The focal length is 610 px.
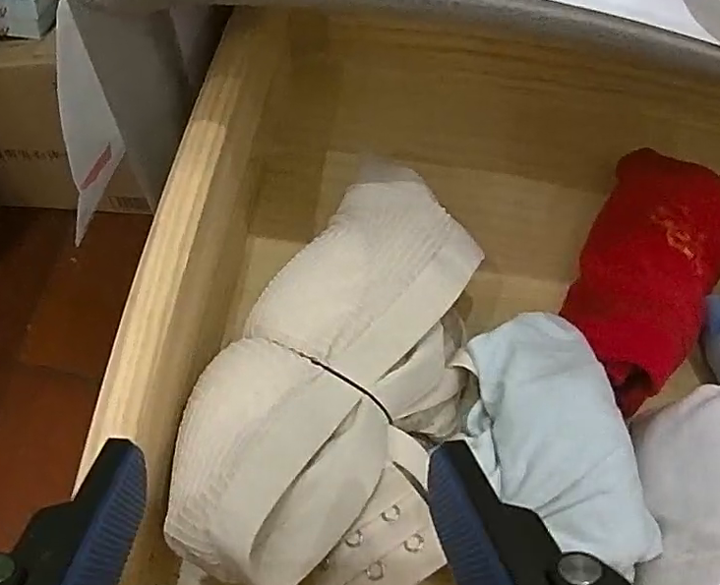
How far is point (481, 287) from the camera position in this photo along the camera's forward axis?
0.258 metres

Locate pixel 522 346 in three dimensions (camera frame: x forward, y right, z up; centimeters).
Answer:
(20.5, 5.7, -1.9)

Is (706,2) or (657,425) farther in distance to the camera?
(657,425)

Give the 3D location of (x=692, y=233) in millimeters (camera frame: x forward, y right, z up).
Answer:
(225, 141, 24)

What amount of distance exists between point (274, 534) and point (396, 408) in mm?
60

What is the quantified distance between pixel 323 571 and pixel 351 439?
3.9 centimetres

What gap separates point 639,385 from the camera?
204mm

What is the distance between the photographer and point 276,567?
0.145 m

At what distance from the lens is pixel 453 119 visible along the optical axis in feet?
0.986

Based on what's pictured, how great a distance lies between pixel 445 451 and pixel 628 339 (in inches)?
4.88

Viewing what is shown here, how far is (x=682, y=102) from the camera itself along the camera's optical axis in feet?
0.996

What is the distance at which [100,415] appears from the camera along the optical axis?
15.3cm

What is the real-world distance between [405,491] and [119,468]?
94 millimetres

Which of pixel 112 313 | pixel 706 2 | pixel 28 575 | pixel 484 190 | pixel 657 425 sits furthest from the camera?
pixel 112 313

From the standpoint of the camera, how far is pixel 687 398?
0.651ft

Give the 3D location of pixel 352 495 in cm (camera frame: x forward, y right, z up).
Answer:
(16.0, -0.1, -5.6)

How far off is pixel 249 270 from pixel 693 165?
8.27 inches

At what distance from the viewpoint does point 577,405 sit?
189 millimetres

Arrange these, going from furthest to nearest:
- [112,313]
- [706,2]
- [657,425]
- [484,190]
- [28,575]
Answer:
1. [112,313]
2. [484,190]
3. [657,425]
4. [706,2]
5. [28,575]

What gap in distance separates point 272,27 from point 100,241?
1.459ft

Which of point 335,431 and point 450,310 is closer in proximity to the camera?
point 335,431

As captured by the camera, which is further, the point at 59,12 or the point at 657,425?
the point at 657,425

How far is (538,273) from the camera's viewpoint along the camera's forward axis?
0.863 feet
